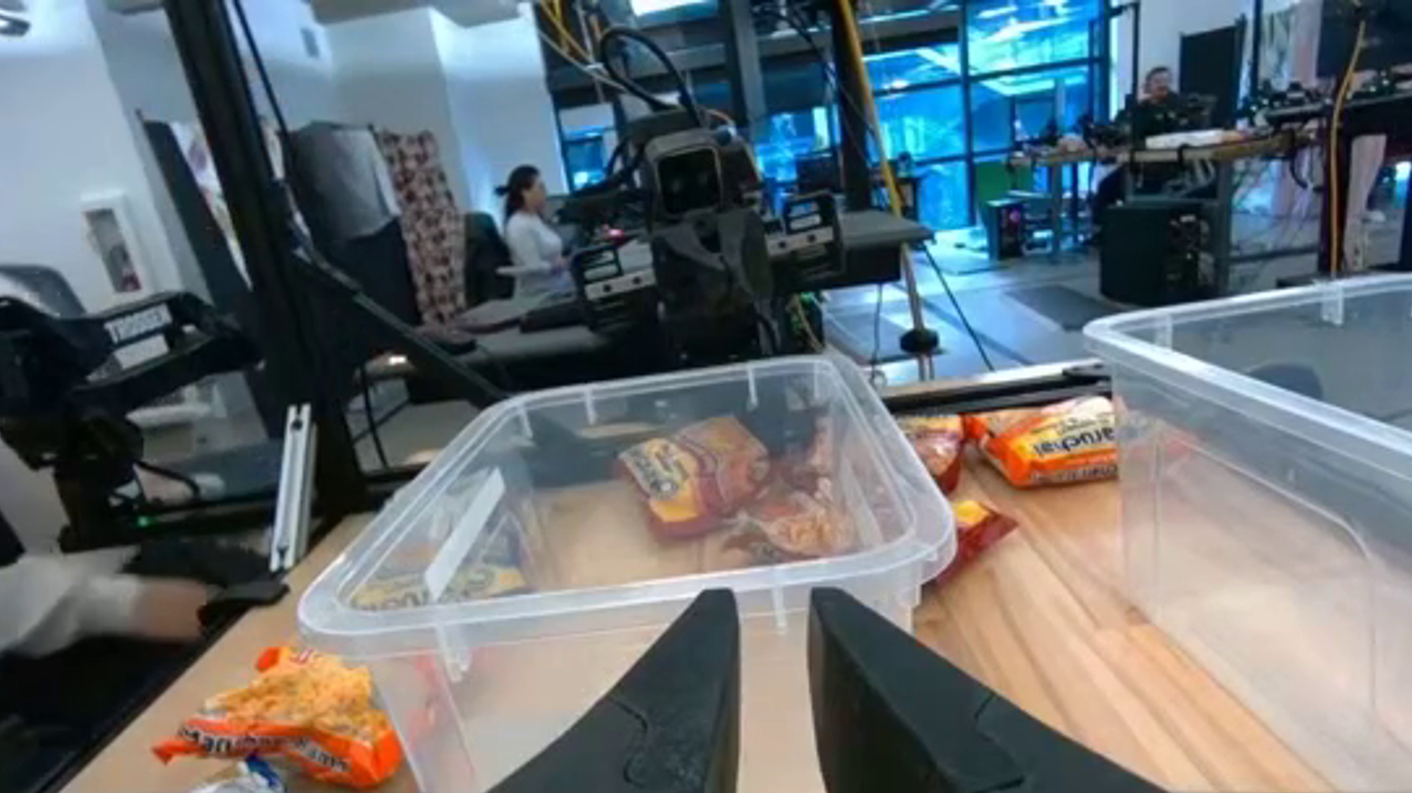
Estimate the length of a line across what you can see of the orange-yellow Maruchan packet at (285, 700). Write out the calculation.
True size: about 5.2 cm
Edge pixels: (277, 756), (293, 650)
Size in pixels = sqrt((293 - 277)^2 + (756 - 650)^2) = 107 px
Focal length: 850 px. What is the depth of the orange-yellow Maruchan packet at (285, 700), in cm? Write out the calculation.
Depth = focal length * true size / size in pixels = 850 * 5.2 / 107 = 41.3 cm
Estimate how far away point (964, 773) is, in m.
0.062
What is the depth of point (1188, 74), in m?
4.673
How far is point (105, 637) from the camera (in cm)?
59.3
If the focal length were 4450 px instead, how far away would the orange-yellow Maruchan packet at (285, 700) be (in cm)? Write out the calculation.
Depth = focal length * true size / size in pixels = 4450 * 5.2 / 107 = 216.3 cm
